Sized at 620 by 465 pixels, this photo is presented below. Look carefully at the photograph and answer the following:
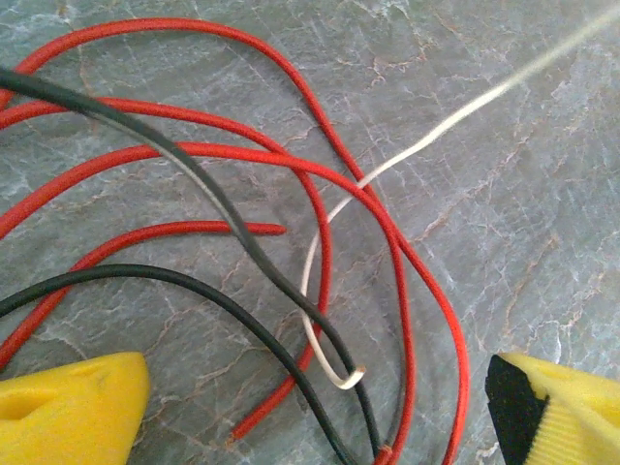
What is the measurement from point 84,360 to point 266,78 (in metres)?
0.10

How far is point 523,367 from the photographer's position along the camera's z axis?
0.261 feet

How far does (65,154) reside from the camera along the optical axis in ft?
0.33

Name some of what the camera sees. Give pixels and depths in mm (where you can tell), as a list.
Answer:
- grey worktop (523,242): 182 mm
- white cable (306,276)

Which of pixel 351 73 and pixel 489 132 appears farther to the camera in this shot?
pixel 489 132

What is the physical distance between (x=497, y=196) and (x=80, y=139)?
6.68 inches

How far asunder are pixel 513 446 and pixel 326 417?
2.13 inches

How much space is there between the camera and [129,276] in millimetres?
102

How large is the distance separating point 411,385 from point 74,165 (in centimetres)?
12.7

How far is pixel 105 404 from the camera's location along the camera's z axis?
82mm

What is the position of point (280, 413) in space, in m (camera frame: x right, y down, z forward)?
(-0.007, 0.054, 0.114)

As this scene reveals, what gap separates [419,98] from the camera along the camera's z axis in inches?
6.52

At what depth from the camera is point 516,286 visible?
174 mm

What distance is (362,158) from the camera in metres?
0.14

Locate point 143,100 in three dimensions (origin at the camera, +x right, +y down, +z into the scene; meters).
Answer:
(-0.047, -0.039, 0.111)

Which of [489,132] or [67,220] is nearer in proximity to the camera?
[67,220]

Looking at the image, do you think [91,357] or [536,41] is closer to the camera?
[91,357]

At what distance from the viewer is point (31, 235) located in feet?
0.31
